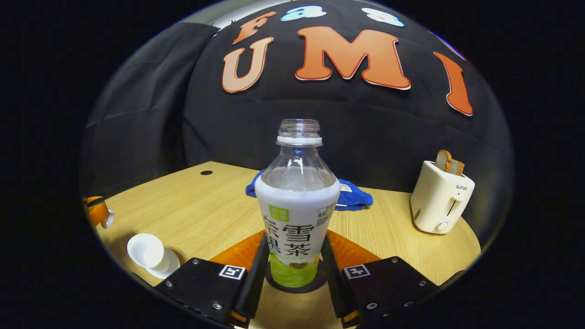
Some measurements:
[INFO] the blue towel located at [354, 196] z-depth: 12 inches
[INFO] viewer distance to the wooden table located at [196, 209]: 11 inches
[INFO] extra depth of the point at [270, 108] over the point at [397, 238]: 10 inches
